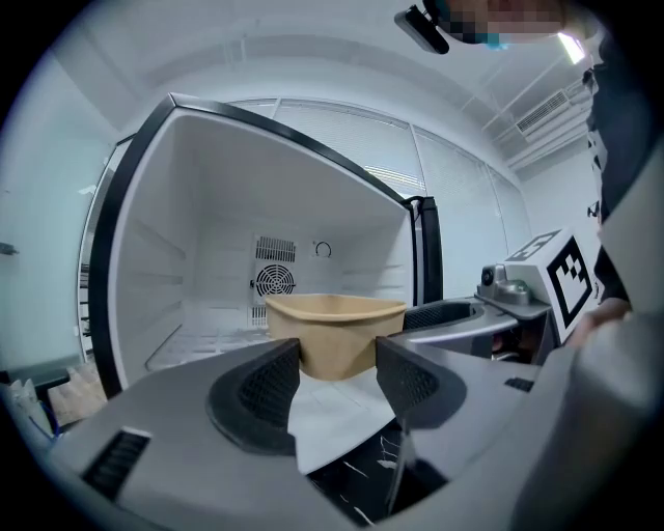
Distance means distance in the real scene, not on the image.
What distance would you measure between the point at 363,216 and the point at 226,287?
0.992ft

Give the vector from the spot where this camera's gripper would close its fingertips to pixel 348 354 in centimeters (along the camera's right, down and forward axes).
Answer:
(0.0, 0.3, -2.0)

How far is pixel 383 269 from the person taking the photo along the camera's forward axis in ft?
1.049

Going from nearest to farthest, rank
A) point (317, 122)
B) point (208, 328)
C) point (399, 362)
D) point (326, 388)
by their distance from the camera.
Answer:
point (399, 362) → point (208, 328) → point (326, 388) → point (317, 122)

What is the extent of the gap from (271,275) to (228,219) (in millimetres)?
145

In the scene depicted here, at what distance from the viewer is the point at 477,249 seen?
3.227 feet

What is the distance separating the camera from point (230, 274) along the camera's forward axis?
0.892 ft

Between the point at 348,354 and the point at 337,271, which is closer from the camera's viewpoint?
the point at 348,354

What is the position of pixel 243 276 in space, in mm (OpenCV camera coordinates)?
(-183, 23, 287)

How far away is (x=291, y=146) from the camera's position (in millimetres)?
145

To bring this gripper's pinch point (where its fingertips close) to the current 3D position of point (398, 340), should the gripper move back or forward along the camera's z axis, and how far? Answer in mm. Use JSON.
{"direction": "back", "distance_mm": 25}

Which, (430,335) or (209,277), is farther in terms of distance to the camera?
(209,277)

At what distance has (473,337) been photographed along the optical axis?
7.6cm

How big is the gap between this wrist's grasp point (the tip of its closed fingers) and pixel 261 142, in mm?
204

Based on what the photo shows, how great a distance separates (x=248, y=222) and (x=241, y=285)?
131 millimetres

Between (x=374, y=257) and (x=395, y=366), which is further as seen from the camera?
(x=374, y=257)

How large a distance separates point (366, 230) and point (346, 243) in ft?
0.255

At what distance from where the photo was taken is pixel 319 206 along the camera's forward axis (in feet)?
0.878

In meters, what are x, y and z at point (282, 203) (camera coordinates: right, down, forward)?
(-0.089, -0.105, 0.251)

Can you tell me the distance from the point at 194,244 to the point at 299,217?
0.208 m

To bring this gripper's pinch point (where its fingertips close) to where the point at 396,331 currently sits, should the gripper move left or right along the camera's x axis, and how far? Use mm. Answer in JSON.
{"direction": "right", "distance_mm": 37}

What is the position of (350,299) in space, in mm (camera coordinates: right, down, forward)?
(17, 38, 168)

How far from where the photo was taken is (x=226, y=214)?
0.264 meters

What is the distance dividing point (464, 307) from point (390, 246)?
0.194 metres

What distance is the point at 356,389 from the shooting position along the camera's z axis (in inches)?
12.74

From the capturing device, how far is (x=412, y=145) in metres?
0.972

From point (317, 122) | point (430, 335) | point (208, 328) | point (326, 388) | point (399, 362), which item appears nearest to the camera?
point (399, 362)
